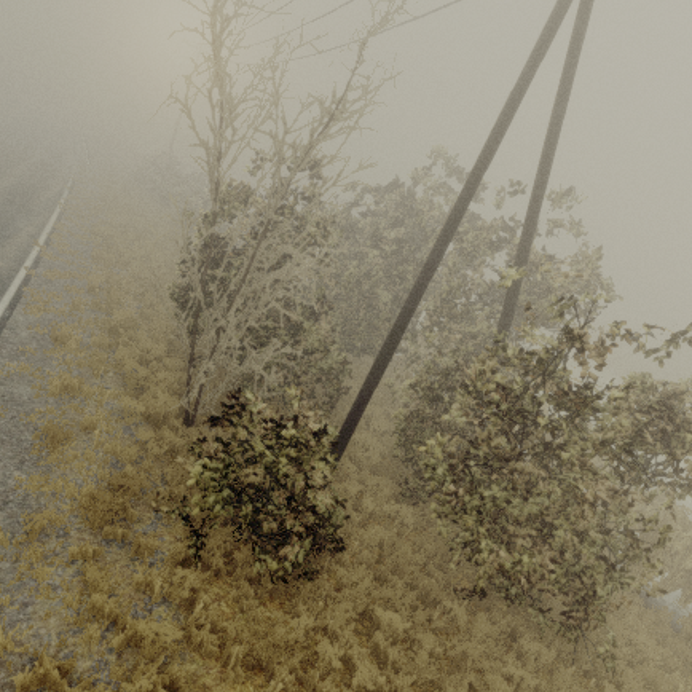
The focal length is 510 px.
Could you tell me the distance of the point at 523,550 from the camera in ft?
24.5

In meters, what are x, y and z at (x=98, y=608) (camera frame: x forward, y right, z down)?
(6.02, -3.00, 3.17)

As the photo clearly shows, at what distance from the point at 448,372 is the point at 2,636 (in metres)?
8.01

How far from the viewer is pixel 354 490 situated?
402 inches

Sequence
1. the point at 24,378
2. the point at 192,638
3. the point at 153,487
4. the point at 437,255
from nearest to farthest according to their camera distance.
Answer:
1. the point at 192,638
2. the point at 153,487
3. the point at 437,255
4. the point at 24,378

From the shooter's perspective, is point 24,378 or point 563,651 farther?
point 24,378

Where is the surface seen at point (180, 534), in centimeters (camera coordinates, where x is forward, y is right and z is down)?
(798, -263, 300)

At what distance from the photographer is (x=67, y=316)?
1358 cm

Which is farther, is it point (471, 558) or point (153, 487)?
point (153, 487)

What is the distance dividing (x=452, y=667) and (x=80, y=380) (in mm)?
8541

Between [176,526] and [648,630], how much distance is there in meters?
9.16

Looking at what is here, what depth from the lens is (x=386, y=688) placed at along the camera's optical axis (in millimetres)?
6388

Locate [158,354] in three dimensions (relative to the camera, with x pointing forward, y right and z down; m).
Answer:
(12.86, -4.81, 0.23)

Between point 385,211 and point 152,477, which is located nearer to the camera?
point 152,477

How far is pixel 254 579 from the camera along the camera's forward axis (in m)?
7.50

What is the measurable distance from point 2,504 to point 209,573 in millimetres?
3096

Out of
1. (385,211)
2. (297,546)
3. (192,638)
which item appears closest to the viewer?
(192,638)

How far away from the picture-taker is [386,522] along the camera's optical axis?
1026 centimetres

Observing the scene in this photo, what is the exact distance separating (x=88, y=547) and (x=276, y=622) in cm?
271

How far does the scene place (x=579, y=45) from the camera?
28.3ft

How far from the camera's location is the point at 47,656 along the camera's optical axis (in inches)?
212

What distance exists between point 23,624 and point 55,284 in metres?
12.2

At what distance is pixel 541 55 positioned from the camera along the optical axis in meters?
8.47
